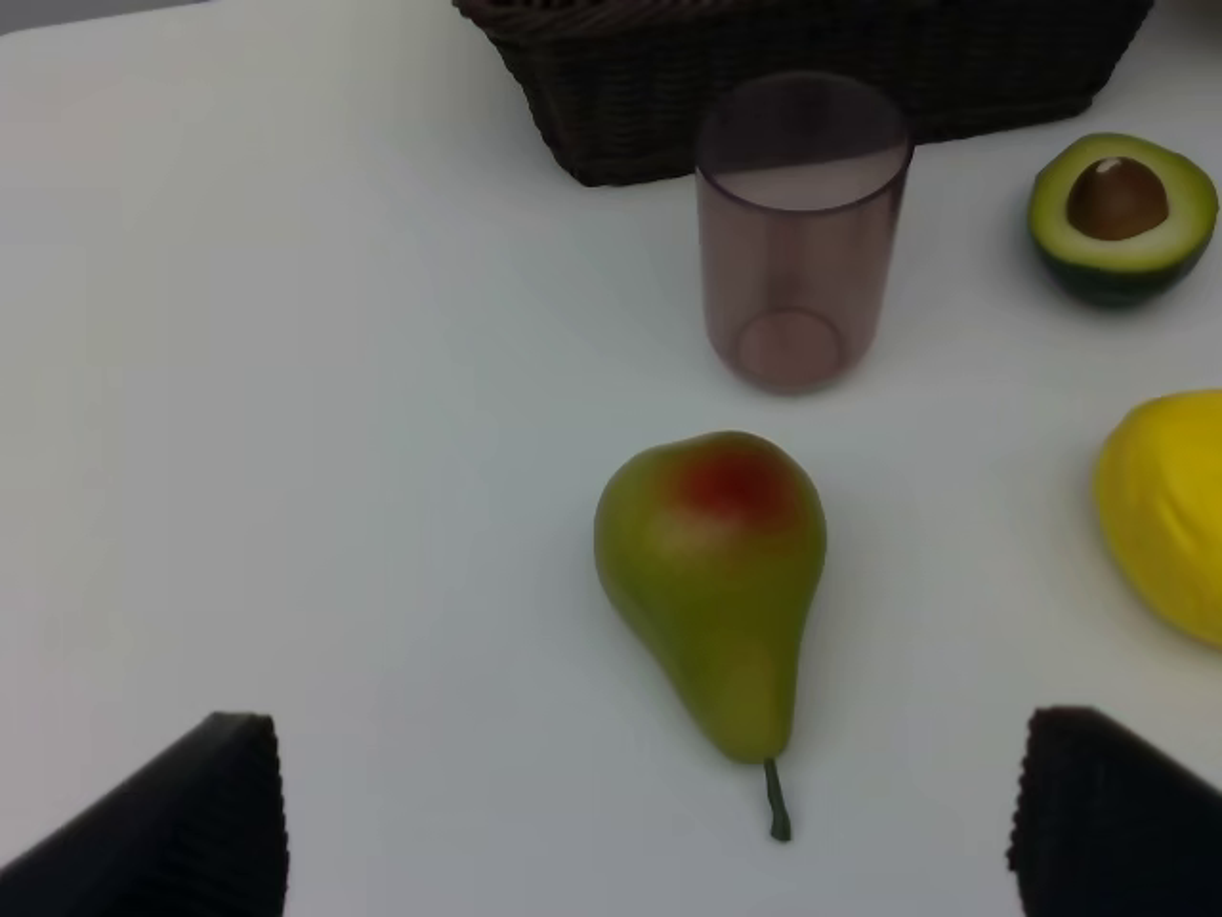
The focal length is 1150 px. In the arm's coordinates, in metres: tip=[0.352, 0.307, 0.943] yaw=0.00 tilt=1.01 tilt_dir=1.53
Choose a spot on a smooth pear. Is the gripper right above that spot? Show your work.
Smooth pear: at (713, 583)
Spot straight below the gripper: below the picture
Gap right in the picture ≈ 0.035 m
Gap up in the picture ≈ 0.115 m
Picture right, in the arm's axes = (cos(yaw), sin(yaw)) = (cos(0.00), sin(0.00)) = (1.000, 0.000)
Picture up, in the arm's axes = (-sin(yaw), cos(yaw)) = (0.000, 1.000)
Move = gap right × picture right + gap up × picture up = 0.035 × (1.000, 0.000) + 0.115 × (0.000, 1.000) = (0.035, 0.115) m
Target = tip + move = (0.352, 0.307) + (0.035, 0.115) = (0.387, 0.422) m
Distance to move = √(0.035² + 0.115²) = 0.120 m
Lined up (within 0.02 m)? 0.120 ≥ 0.02, so no
